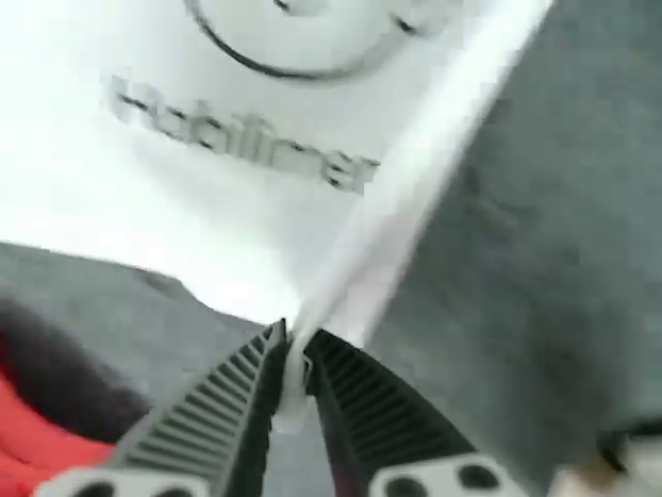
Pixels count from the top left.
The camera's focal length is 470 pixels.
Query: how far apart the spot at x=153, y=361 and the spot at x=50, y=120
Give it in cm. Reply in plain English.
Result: Between the spot at x=153, y=361 and the spot at x=50, y=120, the distance is 10.7 cm.
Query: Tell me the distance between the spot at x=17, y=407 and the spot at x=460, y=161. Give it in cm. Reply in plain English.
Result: The 3D distance between the spot at x=17, y=407 and the spot at x=460, y=161 comes to 18.8 cm.
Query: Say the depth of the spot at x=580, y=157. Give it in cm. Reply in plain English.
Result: The depth of the spot at x=580, y=157 is 16.5 cm.
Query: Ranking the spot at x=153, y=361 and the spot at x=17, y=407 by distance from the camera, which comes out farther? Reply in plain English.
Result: Of the pair the spot at x=153, y=361 and the spot at x=17, y=407, the one farther out is the spot at x=153, y=361.
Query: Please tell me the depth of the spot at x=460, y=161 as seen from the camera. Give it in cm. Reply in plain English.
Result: From where the picture was taken, the spot at x=460, y=161 is about 16.8 cm away.
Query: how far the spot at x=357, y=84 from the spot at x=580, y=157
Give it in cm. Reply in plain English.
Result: Going straight from the spot at x=357, y=84 to the spot at x=580, y=157 covers 8.2 cm.
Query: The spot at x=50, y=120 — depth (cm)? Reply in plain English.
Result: From the viewpoint of this photo, the spot at x=50, y=120 is 17.8 cm away.
